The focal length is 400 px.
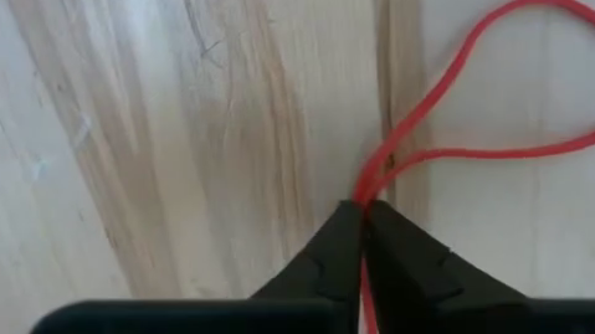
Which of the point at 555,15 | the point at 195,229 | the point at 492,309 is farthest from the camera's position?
the point at 195,229

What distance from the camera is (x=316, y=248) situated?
0.076 meters

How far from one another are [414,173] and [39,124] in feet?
0.269

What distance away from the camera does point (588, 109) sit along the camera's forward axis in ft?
0.264

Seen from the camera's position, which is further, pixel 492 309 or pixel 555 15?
pixel 555 15

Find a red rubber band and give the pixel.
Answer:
(527, 82)

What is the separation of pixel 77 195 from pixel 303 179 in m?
0.051

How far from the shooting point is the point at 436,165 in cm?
8.7

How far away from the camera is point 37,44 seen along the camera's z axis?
0.084 meters

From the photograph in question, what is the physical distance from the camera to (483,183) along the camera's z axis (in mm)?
88

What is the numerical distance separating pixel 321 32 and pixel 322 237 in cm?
4.0

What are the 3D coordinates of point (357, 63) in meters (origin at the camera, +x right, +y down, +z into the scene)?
(0.012, -0.021, 0.079)

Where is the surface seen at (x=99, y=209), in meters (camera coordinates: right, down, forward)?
(-0.044, 0.009, 0.095)

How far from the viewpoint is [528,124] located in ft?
0.271

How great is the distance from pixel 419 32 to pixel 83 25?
6.7 centimetres

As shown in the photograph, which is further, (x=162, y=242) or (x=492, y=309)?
(x=162, y=242)

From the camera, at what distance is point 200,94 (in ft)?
0.274

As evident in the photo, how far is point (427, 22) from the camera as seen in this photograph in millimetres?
76
